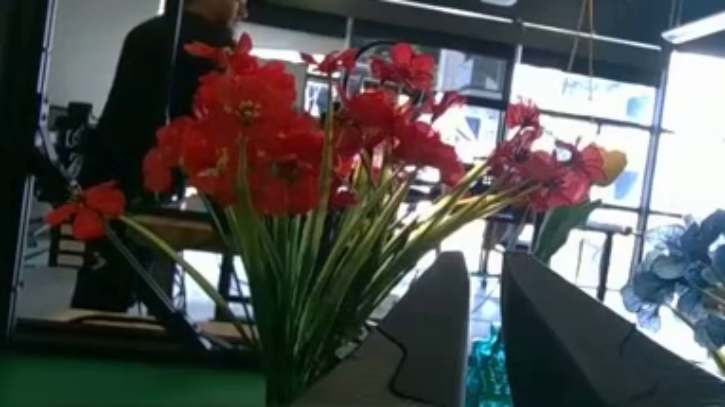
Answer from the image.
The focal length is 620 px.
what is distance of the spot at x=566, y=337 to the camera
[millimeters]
72 mm

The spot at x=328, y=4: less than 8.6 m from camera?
Yes

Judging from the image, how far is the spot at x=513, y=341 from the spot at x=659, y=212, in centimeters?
531.1 cm

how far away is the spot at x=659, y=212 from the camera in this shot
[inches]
189.8 in

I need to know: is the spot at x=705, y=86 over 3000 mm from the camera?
Yes

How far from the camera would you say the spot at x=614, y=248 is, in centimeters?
466.4 cm

